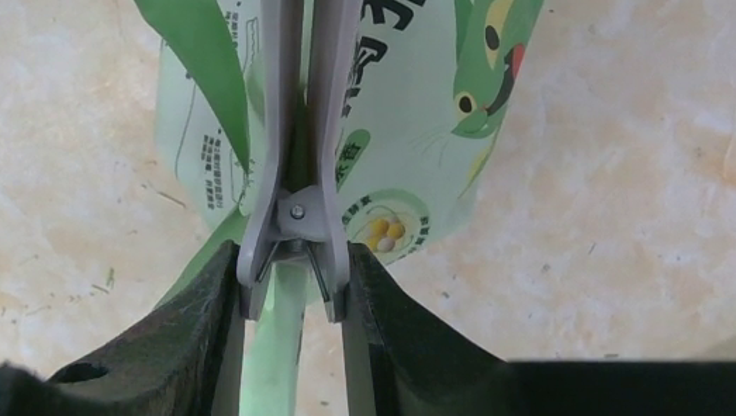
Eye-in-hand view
[request] Depth reading at the grey clip near column 300, row 79?
[reply] approximately 0.13 metres
[request] Depth reading at the spot at column 487, row 207?
[reply] approximately 0.36 metres
[request] Depth reading at the spot at column 194, row 35?
[reply] approximately 0.15 metres
[request] Depth reading at the spot at column 72, row 250?
[reply] approximately 0.33 metres
[request] Depth reading at the spot at column 61, row 273?
[reply] approximately 0.34 metres
